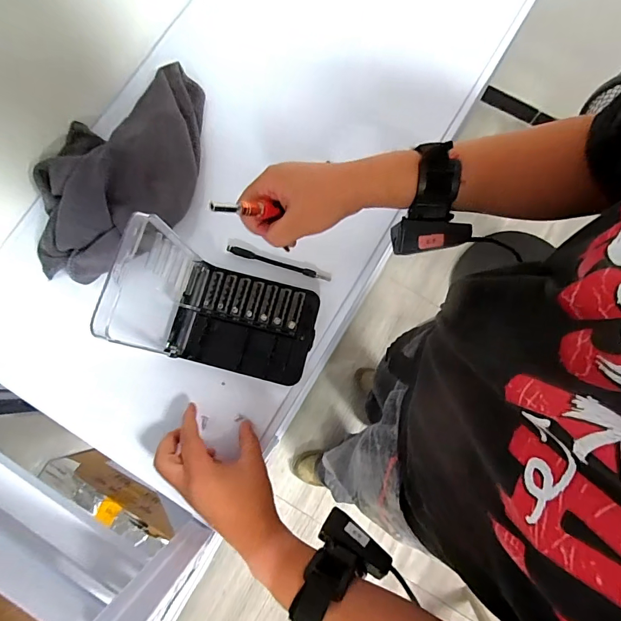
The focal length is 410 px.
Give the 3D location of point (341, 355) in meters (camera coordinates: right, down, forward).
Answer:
(0.103, 0.152, 1.384)

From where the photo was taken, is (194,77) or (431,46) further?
(431,46)

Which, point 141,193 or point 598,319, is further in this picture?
point 141,193

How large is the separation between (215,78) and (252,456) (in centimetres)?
46.5

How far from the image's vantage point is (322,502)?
1334mm

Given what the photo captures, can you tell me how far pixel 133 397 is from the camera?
1.488 feet

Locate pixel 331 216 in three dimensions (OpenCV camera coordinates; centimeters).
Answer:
(1.9, -8.3, 36.4)

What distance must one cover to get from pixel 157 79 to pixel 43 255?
10.19 inches

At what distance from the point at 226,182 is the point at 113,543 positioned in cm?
39.3

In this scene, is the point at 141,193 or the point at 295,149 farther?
the point at 295,149

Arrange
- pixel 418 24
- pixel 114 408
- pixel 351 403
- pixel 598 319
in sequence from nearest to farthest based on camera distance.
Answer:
1. pixel 598 319
2. pixel 114 408
3. pixel 418 24
4. pixel 351 403

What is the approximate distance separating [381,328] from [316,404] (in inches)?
13.35

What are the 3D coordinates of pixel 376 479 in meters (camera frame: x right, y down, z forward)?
(0.093, 0.239, 0.584)

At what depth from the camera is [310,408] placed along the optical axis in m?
1.334

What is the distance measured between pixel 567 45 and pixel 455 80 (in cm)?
29.3

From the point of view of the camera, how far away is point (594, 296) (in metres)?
0.224

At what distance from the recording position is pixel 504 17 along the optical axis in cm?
100.7

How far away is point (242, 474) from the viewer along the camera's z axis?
0.390 meters

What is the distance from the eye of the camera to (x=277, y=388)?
1.491ft

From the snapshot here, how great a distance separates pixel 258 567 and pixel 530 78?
141.1 cm

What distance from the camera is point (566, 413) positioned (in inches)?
8.17

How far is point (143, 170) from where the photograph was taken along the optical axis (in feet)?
1.525

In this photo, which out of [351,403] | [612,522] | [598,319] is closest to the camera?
[612,522]
